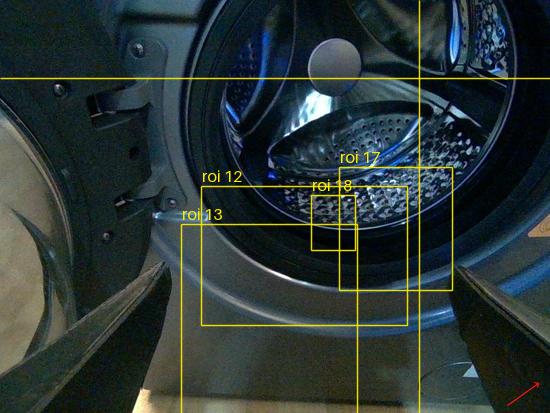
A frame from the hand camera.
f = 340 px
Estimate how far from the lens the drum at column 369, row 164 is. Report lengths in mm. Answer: Approximately 790 mm.
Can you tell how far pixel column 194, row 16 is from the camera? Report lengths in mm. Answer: It's about 261 mm away.
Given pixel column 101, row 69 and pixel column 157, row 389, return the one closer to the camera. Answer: Pixel column 101, row 69.
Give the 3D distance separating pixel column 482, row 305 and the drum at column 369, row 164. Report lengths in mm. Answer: Close to 739 mm.
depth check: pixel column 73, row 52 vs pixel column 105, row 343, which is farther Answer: That would be pixel column 73, row 52.
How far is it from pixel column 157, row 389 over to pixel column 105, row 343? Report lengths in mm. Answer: approx 585 mm
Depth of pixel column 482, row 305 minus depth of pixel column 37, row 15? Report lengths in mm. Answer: Roughly -110 mm.
